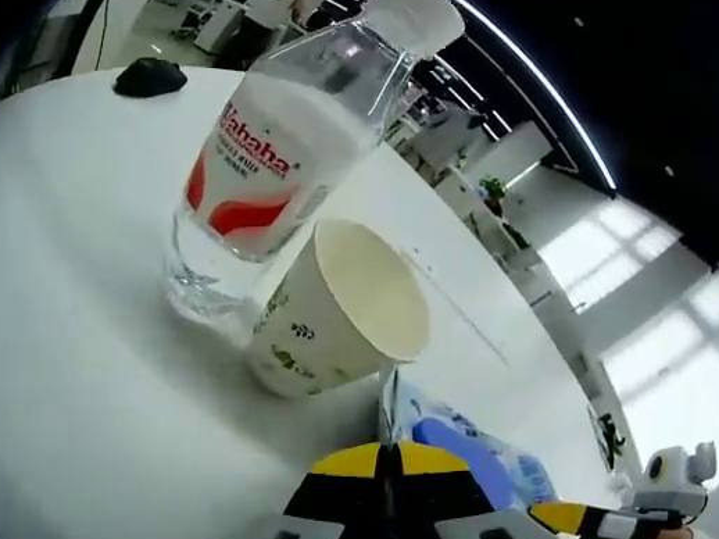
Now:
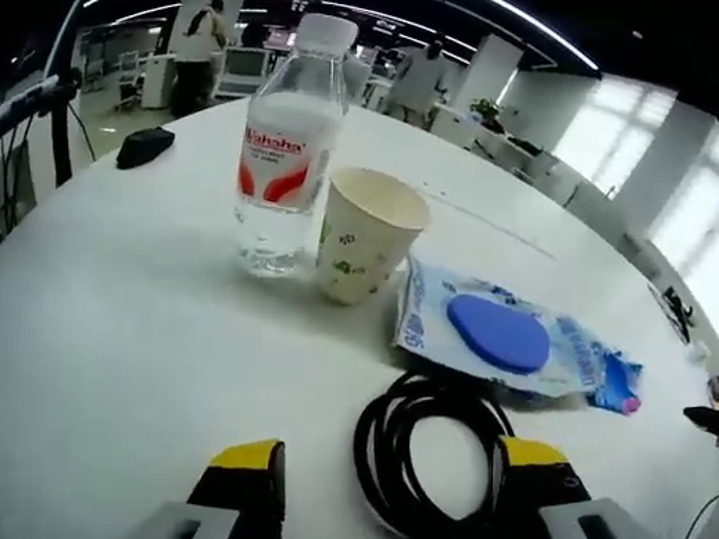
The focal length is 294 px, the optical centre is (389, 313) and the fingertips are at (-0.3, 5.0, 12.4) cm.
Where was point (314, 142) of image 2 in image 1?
[313, 168]
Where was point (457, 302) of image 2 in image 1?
[422, 425]
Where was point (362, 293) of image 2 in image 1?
[299, 392]
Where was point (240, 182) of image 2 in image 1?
[189, 183]
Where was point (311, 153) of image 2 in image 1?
[302, 183]
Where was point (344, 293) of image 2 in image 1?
[277, 384]
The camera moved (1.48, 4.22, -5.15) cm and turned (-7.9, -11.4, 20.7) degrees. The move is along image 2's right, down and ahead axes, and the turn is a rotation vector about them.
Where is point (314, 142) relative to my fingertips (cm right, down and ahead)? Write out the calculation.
In image 1: (313, 168)
Lens distortion: too large to triangulate
Depth ≈ 13.3 cm
Right of the camera ≈ -4.0 cm
Down from the camera ≈ -9.0 cm
From the fingertips = (right, down, depth) - fingertips = (-4.0, -9.0, 13.3) - (-0.3, 5.0, 12.4) = (-3.7, -14.0, 0.9) cm
Between the fingers? no
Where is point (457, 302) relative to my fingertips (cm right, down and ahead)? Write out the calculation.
In image 1: (422, 425)
Lens distortion: too large to triangulate
Depth ≈ 24.6 cm
Right of the camera = (x - centre x) * depth / focal length = (457 - 389) * 24.6 / 294 = 5.7 cm
Down from the camera = (y - centre y) * depth / focal length = (302 - 313) * 24.6 / 294 = -0.9 cm
From the fingertips = (right, down, depth) - fingertips = (5.7, -0.9, 24.6) - (-0.3, 5.0, 12.4) = (6.0, -5.9, 12.2) cm
Between the fingers? no
